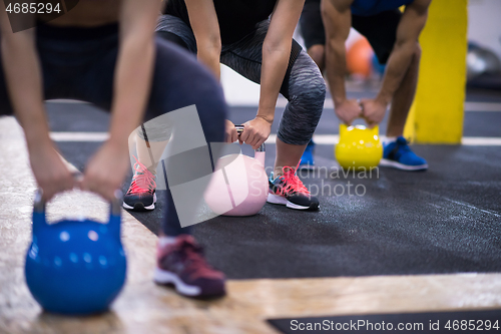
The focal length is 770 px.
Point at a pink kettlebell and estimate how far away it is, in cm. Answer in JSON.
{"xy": [238, 184], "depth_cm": 241.9}
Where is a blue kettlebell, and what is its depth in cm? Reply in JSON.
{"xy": [75, 262], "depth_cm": 163.4}
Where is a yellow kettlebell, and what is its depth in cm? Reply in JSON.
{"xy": [359, 147], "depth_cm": 329.6}
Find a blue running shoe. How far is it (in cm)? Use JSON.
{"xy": [402, 156], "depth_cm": 355.8}
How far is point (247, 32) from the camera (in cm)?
263.7
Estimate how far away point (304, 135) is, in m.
2.587
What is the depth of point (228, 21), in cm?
255.4
